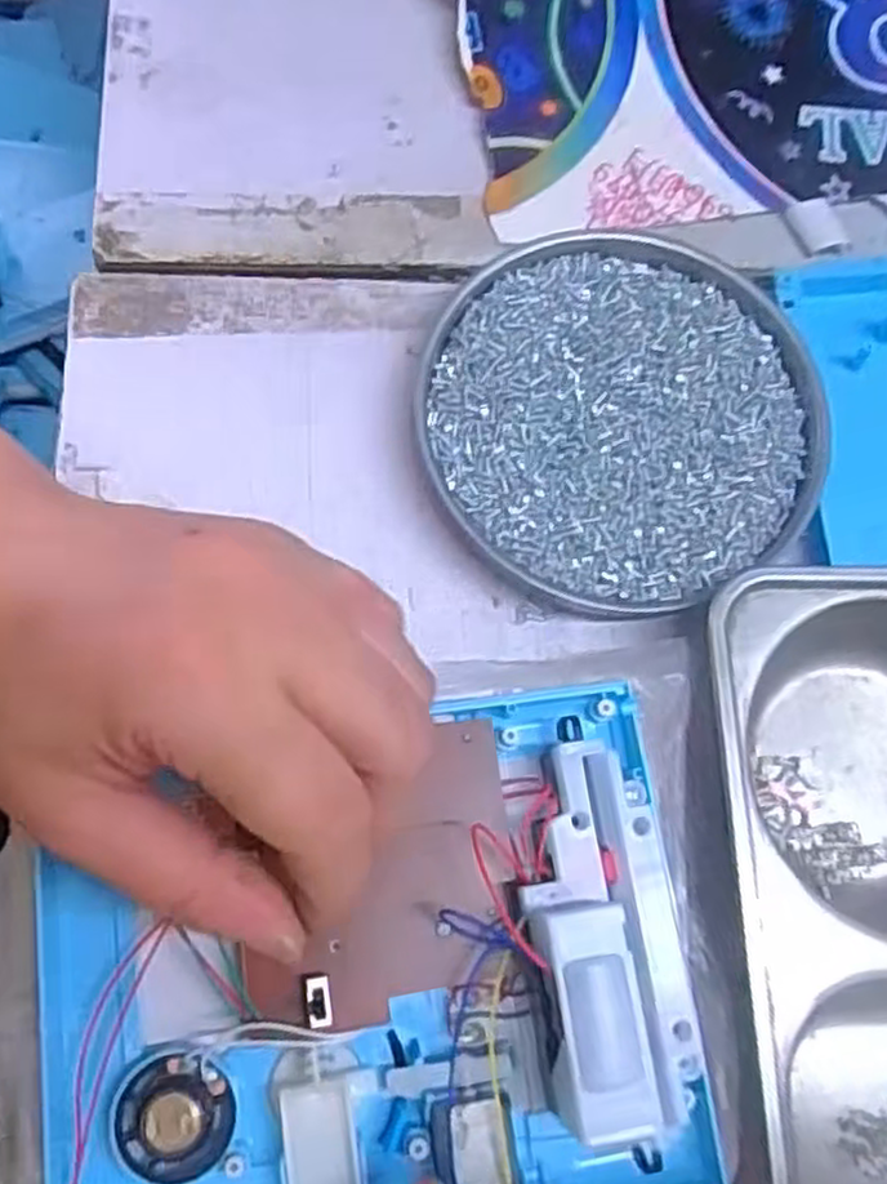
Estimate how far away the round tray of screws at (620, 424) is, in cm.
32.4
